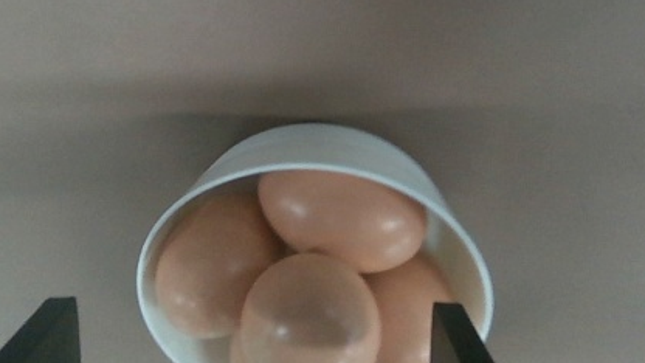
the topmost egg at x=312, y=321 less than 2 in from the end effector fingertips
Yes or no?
yes
